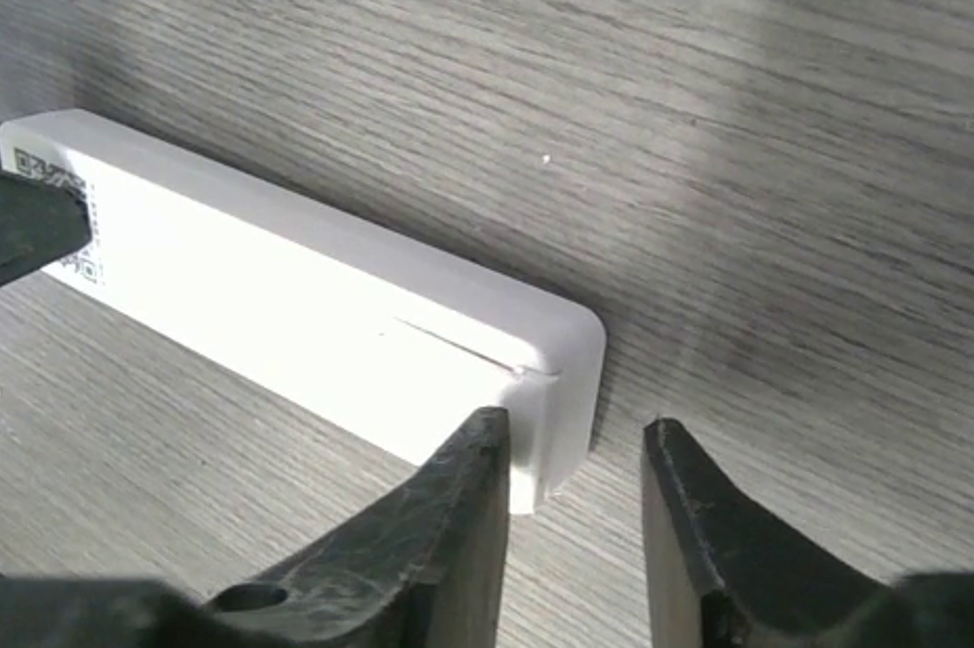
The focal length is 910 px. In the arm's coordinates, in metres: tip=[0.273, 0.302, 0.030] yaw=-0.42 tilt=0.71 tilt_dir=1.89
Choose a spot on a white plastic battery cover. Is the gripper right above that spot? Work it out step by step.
White plastic battery cover: pixel (399, 338)
Going straight down, the gripper lands at: (616, 399)
Error right in the picture ~ -0.034 m
Error up in the picture ~ 0.010 m
Picture right, in the arm's axes = (cos(yaw), sin(yaw)) = (cos(-0.42), sin(-0.42)) = (0.913, -0.408)
Picture up, in the arm's axes = (-sin(yaw), cos(yaw)) = (0.408, 0.913)
Move = error right * picture right + error up * picture up = -0.034 * (0.913, -0.408) + 0.010 * (0.408, 0.913) = (-0.027, 0.023) m
Target = tip + move = (0.273, 0.302) + (-0.027, 0.023) = (0.246, 0.325) m
Length of the move = sqrt((-0.027)**2 + 0.023**2) = 0.035 m
Lined up (within 0.02 m)? 0.035 >= 0.02, so no
